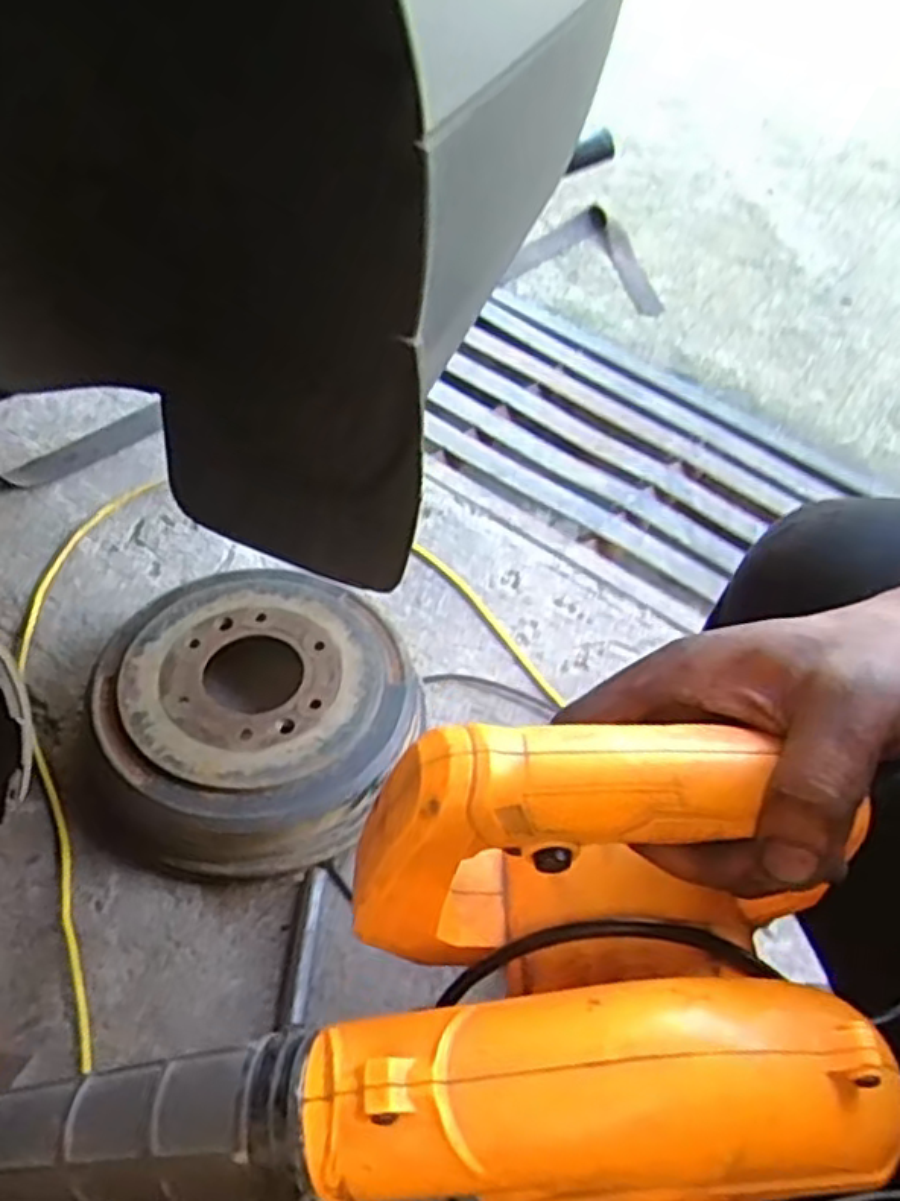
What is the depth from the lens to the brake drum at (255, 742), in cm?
88.6
